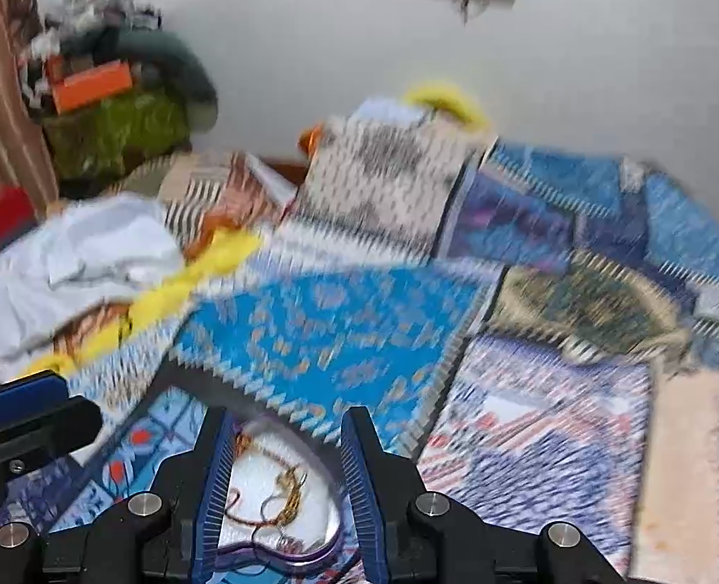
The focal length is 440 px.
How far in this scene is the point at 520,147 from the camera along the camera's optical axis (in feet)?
2.572

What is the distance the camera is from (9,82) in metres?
1.175

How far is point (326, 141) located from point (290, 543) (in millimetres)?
591

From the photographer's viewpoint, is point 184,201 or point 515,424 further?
point 184,201

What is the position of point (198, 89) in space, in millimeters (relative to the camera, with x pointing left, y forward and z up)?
(584, 1484, 786)

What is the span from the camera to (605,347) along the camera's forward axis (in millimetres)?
371

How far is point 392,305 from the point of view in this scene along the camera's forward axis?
42.1cm

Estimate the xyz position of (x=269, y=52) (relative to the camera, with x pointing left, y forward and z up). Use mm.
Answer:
(292, 1423, 879)

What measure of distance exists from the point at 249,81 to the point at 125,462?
1567 mm

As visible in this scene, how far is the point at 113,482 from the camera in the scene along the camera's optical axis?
0.855ft

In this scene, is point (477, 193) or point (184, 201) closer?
point (477, 193)

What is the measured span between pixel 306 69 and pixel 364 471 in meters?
1.586

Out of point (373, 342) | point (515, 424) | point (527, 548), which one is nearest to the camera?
point (527, 548)

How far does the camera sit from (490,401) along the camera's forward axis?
0.322m

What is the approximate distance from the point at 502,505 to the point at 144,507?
21.1 cm

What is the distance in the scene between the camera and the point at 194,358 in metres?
0.338

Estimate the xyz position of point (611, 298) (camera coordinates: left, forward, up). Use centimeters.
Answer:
(-29.1, 44.7, -0.4)

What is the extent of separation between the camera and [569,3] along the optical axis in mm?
1019

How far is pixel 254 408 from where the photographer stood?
30.5cm

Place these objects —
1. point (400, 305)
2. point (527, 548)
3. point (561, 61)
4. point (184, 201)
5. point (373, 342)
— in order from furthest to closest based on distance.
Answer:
point (561, 61), point (184, 201), point (400, 305), point (373, 342), point (527, 548)

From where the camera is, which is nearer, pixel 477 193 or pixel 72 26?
pixel 477 193

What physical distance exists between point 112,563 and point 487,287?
0.457 metres

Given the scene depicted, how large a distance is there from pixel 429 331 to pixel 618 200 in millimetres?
531
